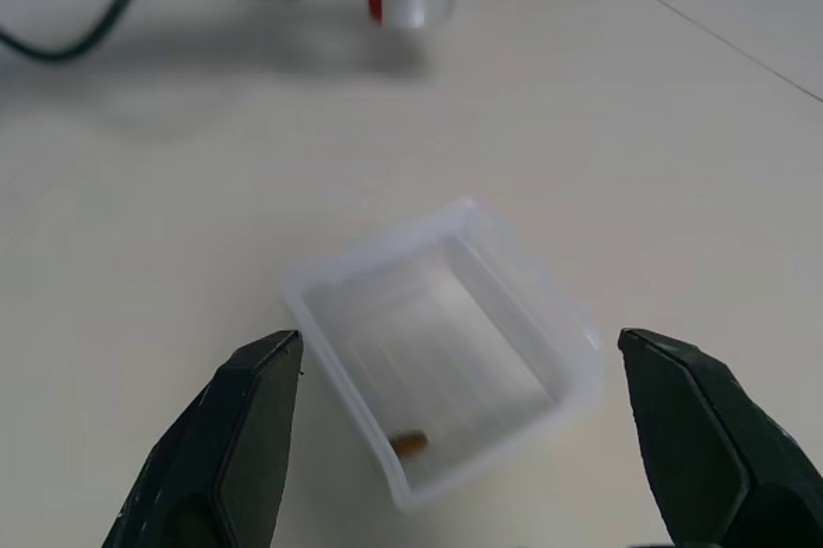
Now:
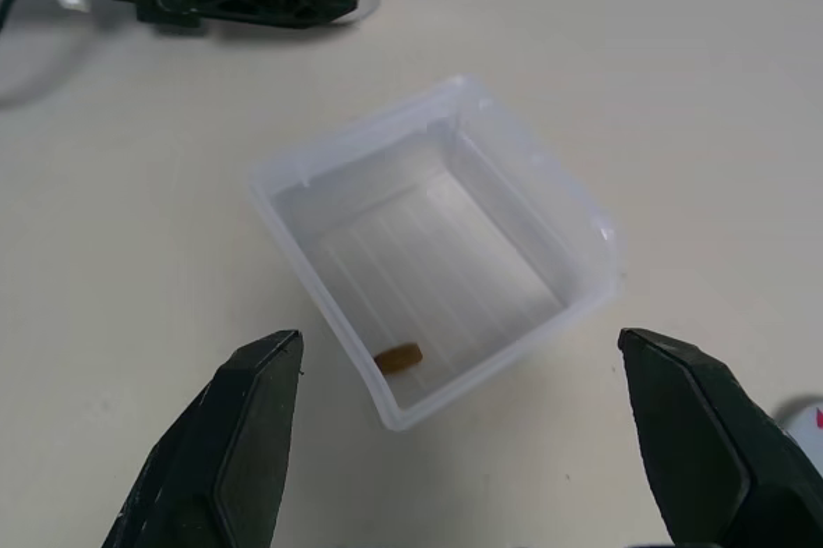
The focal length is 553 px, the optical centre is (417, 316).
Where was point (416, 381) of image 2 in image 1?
[422, 467]
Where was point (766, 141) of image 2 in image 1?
[731, 263]
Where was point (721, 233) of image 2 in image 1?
[693, 342]
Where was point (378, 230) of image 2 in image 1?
[393, 327]
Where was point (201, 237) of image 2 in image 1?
[235, 326]
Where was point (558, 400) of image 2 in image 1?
[550, 489]
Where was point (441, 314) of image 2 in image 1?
[447, 405]
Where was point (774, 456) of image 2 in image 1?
on the gripper
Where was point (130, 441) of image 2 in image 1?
hidden
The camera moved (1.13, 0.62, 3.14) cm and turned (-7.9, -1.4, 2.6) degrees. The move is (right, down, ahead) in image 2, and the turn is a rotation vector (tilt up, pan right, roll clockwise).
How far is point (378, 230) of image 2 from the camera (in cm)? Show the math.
Same point in image 1: (393, 327)
Lens distortion: small
With the camera's turn undone = (393, 327) rotated by (7.9, 1.4, -2.6) degrees = (405, 251)
Disparity in x = 405 − 378 = 27 px
Pixels from centre = 405 − 417 = -12 px
Depth = (focal length × move right − pixels from centre × move ahead) ÷ disparity = (553 × 1.13 − (-12) × 3.14) ÷ 27 = (624.89 − (-37.68)) ÷ 27 = 662.57 ÷ 27 = 24.5 cm
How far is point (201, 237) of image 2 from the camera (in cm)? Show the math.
Same point in image 1: (235, 326)
Lens distortion: small
With the camera's turn undone = (235, 326) rotated by (7.9, 1.4, -2.6) degrees = (248, 258)
Disparity in x = 248 − 201 = 47 px
Pixels from centre = 248 − 417 = -169 px
Depth = (focal length × move right − pixels from centre × move ahead) ÷ disparity = (553 × 1.13 − (-169) × 3.14) ÷ 47 = (624.89 − (-530.66)) ÷ 47 = 1155.55 ÷ 47 = 24.6 cm
